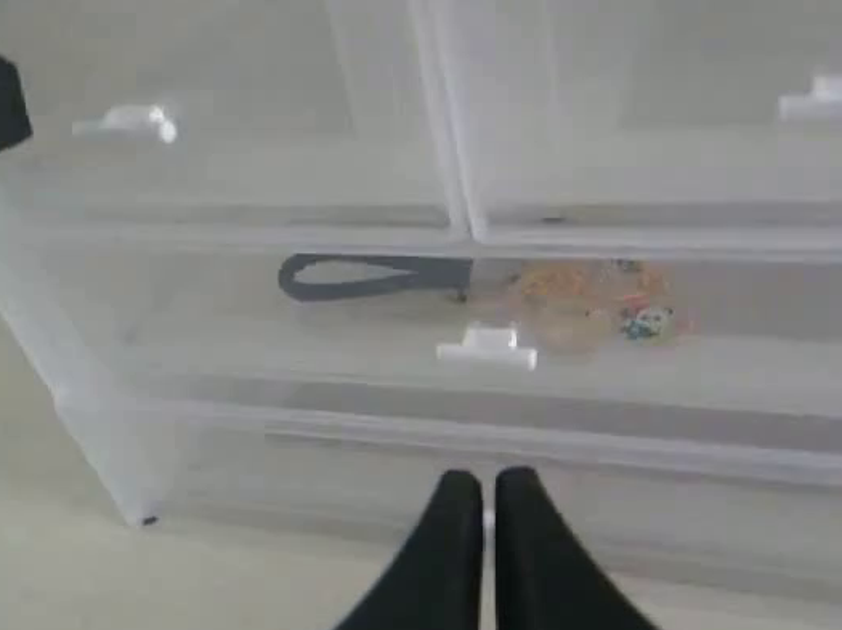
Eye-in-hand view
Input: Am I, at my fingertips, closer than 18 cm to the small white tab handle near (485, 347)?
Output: Yes.
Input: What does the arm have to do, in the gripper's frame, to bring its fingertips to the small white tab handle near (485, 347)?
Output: Left: 0.1 cm / down: 2.7 cm / forward: 13.2 cm.
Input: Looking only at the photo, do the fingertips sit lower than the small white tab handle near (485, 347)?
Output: Yes.
